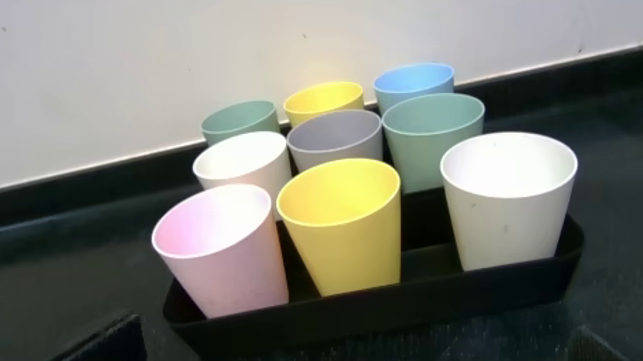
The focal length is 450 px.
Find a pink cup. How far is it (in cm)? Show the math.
Location: (214, 234)
Edges: (206, 190), (230, 314)
Size in pixels = √((230 − 206)² + (314 − 190)²) = 126 px
True size ≈ 8.5 cm
Depth = focal length × true size / size in pixels = 450 × 8.5 / 126 = 30.4 cm
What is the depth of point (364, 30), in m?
0.48
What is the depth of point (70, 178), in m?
0.52
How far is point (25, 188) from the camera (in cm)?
52.0
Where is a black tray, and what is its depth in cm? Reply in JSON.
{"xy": [442, 291], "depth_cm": 26.6}
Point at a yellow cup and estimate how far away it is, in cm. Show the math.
Location: (338, 205)
Edges: (333, 162), (356, 288)
Size in pixels = √((356 − 333)² + (288 − 162)²) = 128 px
True size ≈ 8.7 cm
Depth = focal length × true size / size in pixels = 450 × 8.7 / 128 = 30.6 cm
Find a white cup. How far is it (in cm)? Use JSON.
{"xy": [509, 171], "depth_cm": 30.1}
